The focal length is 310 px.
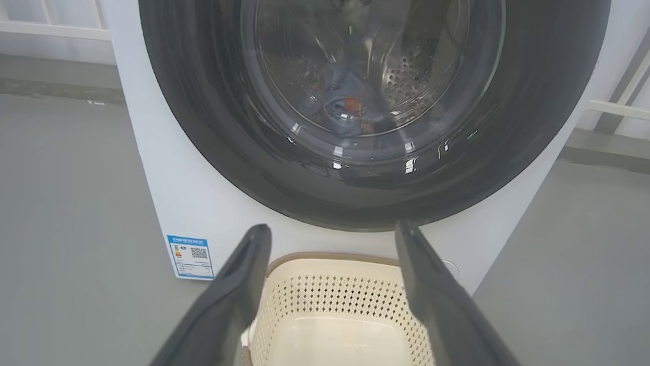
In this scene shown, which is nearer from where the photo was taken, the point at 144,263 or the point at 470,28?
the point at 470,28

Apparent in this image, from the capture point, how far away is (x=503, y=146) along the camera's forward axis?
0.353m

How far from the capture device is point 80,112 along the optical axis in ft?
3.313

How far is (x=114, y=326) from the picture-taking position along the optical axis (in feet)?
1.689

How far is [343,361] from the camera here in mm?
508

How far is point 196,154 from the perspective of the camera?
42.4 cm

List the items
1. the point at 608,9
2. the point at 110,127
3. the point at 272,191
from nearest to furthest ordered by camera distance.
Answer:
the point at 608,9 < the point at 272,191 < the point at 110,127

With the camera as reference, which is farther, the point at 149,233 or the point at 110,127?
the point at 110,127

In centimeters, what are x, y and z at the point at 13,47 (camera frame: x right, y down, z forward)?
(-112.1, -48.6, 109.4)

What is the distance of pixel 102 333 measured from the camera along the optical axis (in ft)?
1.648

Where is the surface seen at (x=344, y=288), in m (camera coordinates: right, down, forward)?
(0.034, 0.184, 0.543)

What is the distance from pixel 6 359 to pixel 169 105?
465 mm

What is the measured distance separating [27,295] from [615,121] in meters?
2.029

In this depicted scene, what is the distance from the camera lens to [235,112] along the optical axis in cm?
37.2

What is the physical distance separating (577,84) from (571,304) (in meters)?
0.531

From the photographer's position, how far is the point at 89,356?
47.3cm

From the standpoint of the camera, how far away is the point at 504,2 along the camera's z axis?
296mm

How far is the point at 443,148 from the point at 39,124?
1.157m

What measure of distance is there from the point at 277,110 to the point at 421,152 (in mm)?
197

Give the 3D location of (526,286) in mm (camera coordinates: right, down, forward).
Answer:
(435, 225, 649)

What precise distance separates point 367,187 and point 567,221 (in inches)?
31.09

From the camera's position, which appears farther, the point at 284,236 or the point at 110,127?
the point at 110,127

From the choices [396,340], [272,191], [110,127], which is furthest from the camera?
[110,127]
